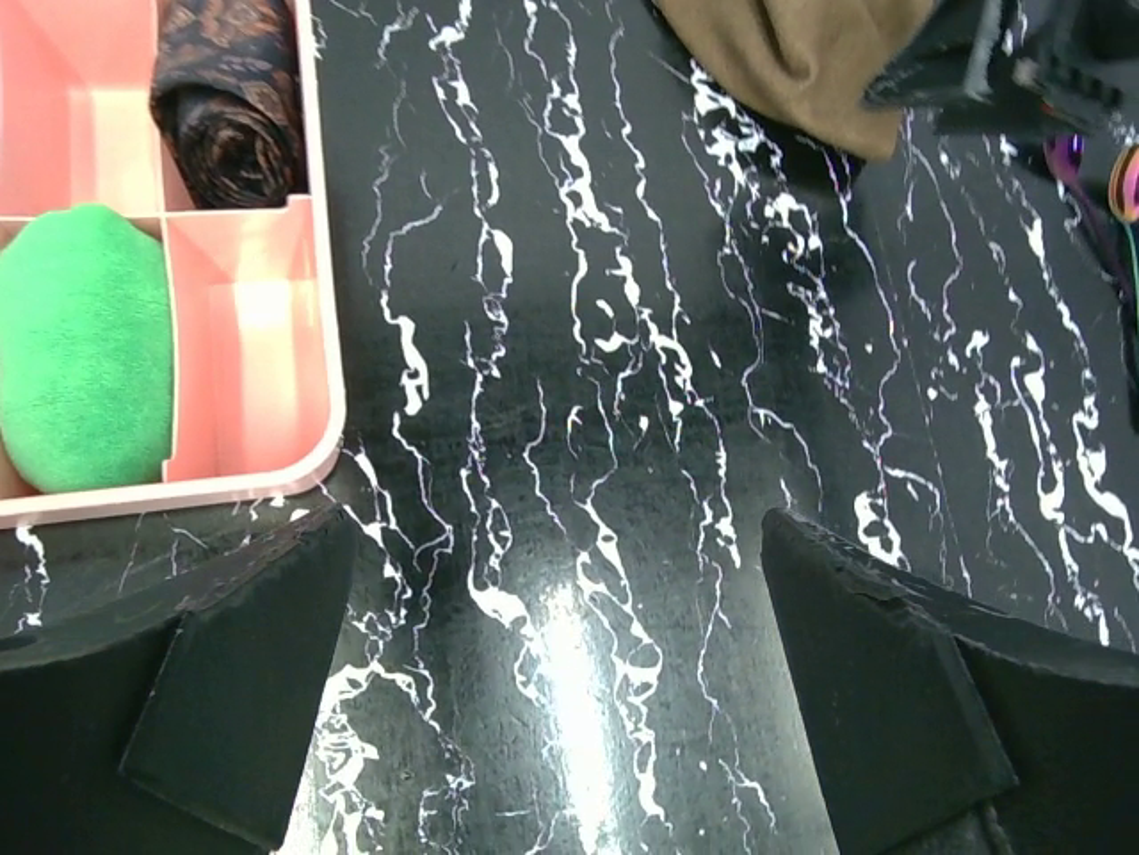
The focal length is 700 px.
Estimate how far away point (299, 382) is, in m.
0.337
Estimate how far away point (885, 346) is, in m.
0.423
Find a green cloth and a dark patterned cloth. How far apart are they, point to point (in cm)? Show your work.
Green cloth: pixel (84, 293), depth: about 25.0 cm
Dark patterned cloth: pixel (226, 75), depth: about 27.4 cm
Offset across the image: about 10.0 cm
Depth offset = 27.4 - 25.0 = 2.4 cm
Straight-line distance = sqrt(offset across the image^2 + depth offset^2) = sqrt(10.0^2 + 2.4^2) = 10.3 cm
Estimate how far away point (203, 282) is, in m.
0.325
